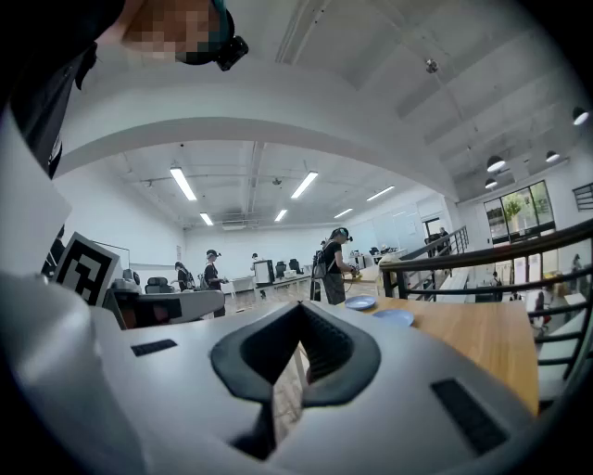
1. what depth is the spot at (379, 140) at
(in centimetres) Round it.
It's 141 centimetres away.
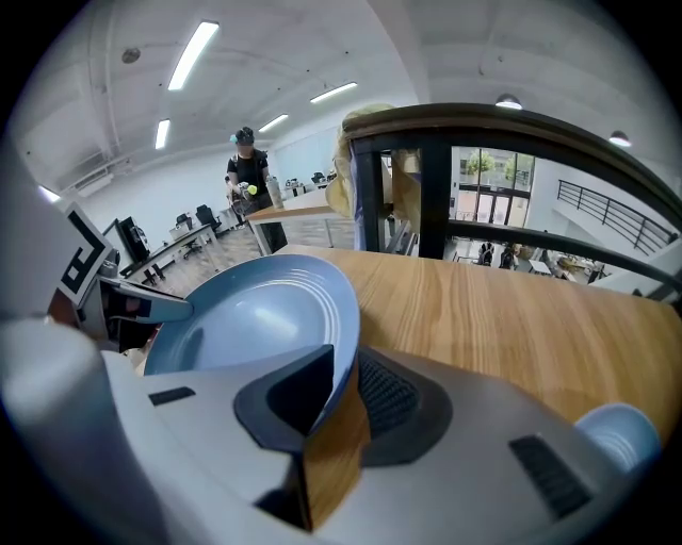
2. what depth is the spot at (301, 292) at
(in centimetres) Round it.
It's 18 centimetres away.
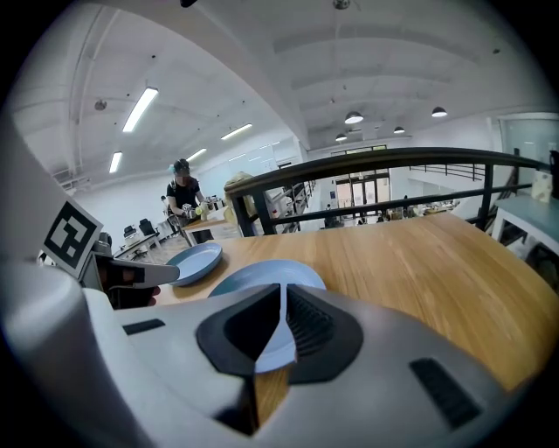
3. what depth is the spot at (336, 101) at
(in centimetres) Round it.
It's 315 centimetres away.
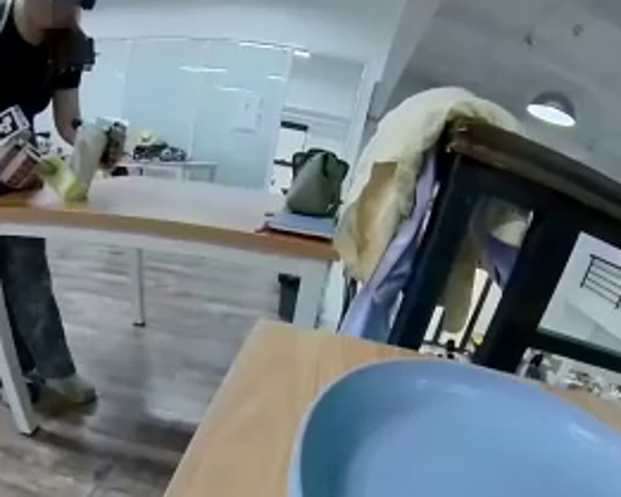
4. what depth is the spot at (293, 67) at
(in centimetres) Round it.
It's 462 centimetres away.
